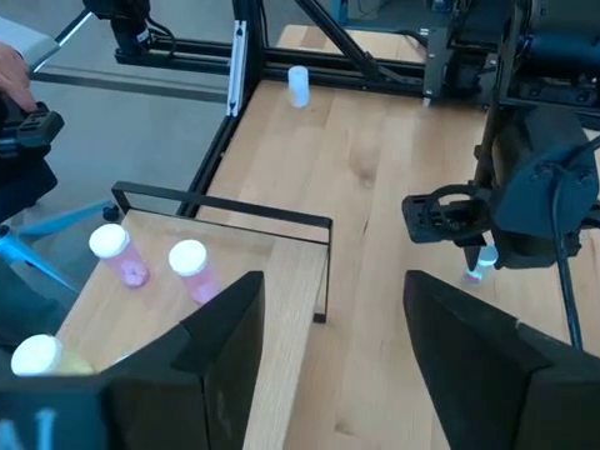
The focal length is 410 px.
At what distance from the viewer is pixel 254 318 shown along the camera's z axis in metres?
0.09

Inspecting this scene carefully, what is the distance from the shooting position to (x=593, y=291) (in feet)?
1.57

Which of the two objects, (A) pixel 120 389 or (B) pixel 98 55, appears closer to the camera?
(A) pixel 120 389

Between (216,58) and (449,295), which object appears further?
(216,58)

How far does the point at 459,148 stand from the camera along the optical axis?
0.62 meters

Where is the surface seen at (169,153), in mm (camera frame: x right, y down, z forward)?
(-586, -323, 1796)

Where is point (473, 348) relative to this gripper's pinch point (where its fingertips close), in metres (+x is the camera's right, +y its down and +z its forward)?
(0.021, 0.005, -0.036)

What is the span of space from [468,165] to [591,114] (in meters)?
0.33

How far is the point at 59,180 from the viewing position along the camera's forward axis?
1728 millimetres

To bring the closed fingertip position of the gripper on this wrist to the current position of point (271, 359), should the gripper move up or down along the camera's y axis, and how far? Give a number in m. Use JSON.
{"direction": "down", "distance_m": 0.084}

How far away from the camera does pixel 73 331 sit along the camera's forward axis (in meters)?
0.32

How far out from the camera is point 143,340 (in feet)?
1.04

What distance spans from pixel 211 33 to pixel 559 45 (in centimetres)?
224.8

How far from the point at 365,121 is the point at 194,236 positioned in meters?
0.40

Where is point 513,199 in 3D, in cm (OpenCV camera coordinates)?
(14.5, -1.7, 27.1)

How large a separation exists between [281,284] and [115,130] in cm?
185.1

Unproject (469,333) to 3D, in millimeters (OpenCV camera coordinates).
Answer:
(32, 20, 75)

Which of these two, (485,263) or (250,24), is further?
(250,24)

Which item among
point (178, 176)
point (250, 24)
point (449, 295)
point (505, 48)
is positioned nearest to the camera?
point (449, 295)

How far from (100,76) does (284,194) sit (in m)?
2.04

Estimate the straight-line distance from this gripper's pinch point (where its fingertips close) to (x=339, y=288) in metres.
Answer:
0.39

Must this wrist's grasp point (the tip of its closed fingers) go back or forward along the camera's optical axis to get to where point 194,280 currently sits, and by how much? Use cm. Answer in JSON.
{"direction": "forward", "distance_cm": 18.9}

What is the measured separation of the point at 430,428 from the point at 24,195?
1.10m

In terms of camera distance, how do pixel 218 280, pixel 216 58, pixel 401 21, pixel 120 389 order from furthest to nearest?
1. pixel 401 21
2. pixel 216 58
3. pixel 218 280
4. pixel 120 389

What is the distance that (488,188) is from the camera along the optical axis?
0.36m

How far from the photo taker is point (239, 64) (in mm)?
672

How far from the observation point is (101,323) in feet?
1.07
